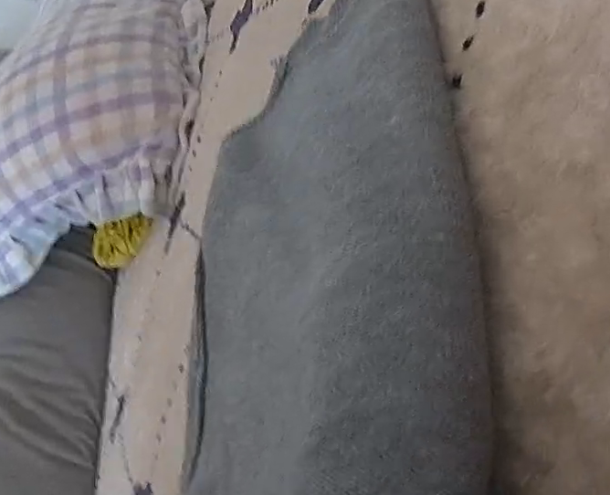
Estimate depth: pixel (x=186, y=173). Answer in a sentence.
The distance from the camera to pixel (x=186, y=173) is 26.1 inches.

Estimate the distance between the camera and pixel (x=340, y=164). Answer in a sentence.
Seen from the camera, pixel (x=340, y=164) lies at a depth of 8.4 inches.

What's the range from the camera to pixel (x=424, y=327)? Answer in a sentence.
Seen from the camera, pixel (x=424, y=327) lies at a depth of 6.0 inches.

Estimate the camera's range to pixel (x=120, y=142). Answer in a sentence.
The camera's distance to pixel (x=120, y=142) comes out to 27.4 inches.

what depth is pixel (x=138, y=287) at
Answer in a sentence.
Seen from the camera, pixel (x=138, y=287) lies at a depth of 29.3 inches.

I want to know how far pixel (x=108, y=183) is from the camera. Answer in a sentence.
The depth at pixel (x=108, y=183) is 28.3 inches.

